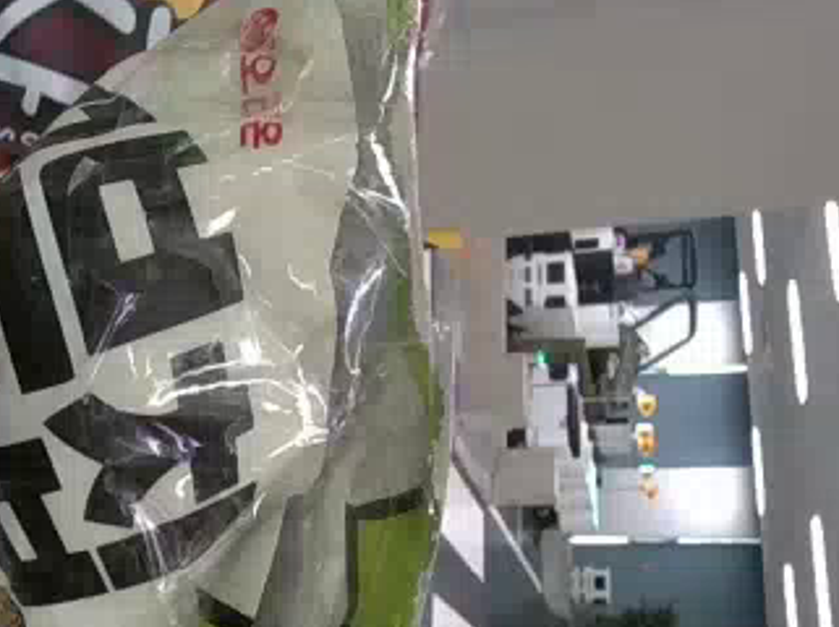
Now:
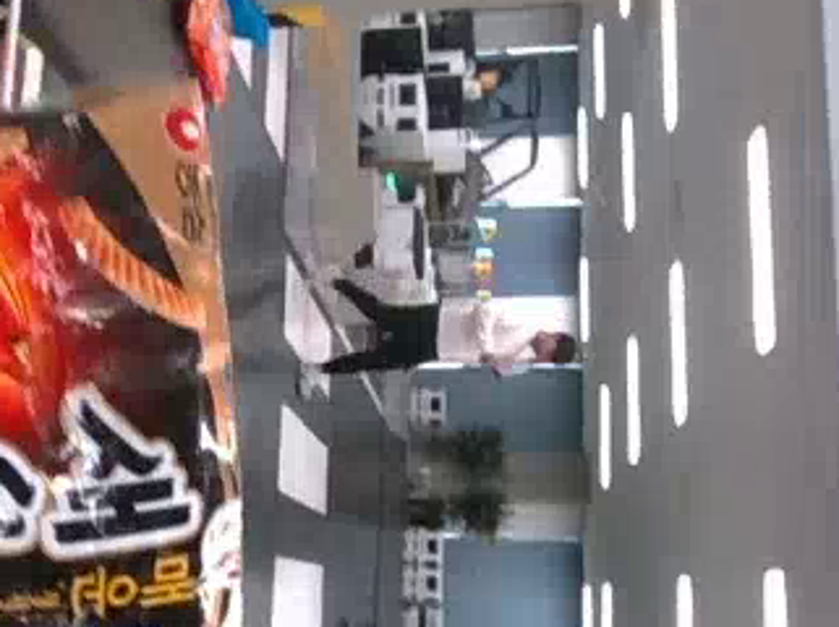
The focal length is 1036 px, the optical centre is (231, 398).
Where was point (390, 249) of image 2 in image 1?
[544, 428]
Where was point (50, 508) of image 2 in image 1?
out of view
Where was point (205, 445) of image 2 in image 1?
out of view
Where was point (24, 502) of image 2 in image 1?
out of view
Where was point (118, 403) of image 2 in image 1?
out of view
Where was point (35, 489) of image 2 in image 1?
out of view
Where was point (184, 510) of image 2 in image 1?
out of view
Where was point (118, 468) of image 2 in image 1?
out of view
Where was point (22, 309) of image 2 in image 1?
out of view
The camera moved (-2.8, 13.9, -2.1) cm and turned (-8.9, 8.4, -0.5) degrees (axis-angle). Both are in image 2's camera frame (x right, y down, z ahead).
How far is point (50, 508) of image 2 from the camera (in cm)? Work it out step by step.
Same point in image 1: out of view, so can't triangulate
Estimated depth ≈ 25.4 cm
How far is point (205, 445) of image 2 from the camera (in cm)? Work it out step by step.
Same point in image 1: out of view, so can't triangulate
Estimated depth ≈ 26.9 cm
